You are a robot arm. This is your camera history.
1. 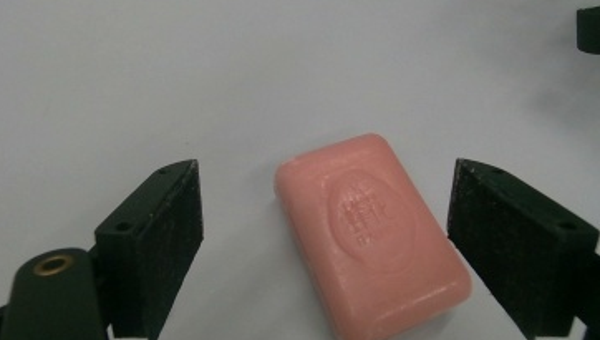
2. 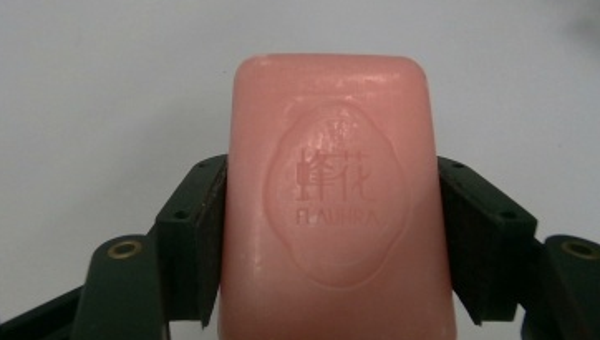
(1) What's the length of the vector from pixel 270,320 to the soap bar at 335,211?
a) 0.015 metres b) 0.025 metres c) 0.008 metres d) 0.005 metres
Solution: b)
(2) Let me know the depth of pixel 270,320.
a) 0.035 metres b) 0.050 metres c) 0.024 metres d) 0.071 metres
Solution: d)
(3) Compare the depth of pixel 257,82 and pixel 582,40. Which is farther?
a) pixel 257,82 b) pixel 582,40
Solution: b)
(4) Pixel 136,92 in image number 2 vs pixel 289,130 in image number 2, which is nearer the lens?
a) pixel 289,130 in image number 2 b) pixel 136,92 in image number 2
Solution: a)
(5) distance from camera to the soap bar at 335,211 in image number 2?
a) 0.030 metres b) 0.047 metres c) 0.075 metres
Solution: c)
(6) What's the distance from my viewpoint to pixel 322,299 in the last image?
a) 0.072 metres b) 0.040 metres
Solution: a)
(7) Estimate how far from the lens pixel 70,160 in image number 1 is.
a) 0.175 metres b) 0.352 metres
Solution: a)
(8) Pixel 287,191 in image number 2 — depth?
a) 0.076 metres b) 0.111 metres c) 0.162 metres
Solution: a)
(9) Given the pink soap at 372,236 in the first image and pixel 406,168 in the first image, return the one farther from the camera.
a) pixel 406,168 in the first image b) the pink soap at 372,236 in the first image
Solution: a)
